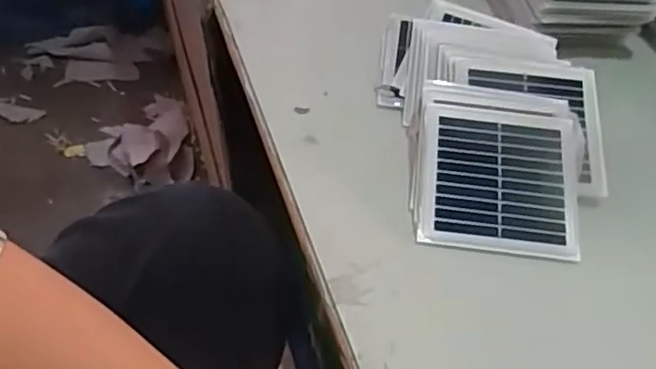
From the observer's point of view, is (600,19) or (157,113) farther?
(157,113)

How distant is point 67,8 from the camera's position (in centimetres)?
177.9

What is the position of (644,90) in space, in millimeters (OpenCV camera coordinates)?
(264, -79, 540)

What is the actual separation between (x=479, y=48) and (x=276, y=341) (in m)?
0.249

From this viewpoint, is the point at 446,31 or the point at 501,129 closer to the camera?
the point at 501,129

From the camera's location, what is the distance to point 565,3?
50.0 cm

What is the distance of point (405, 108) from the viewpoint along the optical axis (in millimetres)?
462

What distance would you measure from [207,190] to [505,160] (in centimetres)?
19.2

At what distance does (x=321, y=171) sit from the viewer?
415mm

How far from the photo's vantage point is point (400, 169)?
1.396 ft

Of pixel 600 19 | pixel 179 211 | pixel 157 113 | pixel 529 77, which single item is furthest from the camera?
pixel 157 113

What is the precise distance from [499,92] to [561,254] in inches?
4.66

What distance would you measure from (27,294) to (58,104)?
1484 mm

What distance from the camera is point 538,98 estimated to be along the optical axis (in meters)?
0.432

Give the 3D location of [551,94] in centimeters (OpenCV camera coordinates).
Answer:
(15.1, -6.0, 43.5)

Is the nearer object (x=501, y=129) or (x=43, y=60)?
(x=501, y=129)

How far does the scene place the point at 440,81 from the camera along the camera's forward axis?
0.435m

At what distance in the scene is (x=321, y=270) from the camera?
0.358 meters

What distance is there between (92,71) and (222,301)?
1.522m

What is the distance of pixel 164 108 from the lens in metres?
1.643

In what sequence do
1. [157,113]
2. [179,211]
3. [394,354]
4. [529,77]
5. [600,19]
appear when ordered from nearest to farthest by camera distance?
[394,354] < [179,211] < [529,77] < [600,19] < [157,113]

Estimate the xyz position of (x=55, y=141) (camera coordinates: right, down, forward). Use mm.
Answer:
(-642, -100, 1510)

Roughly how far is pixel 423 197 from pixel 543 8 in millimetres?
209
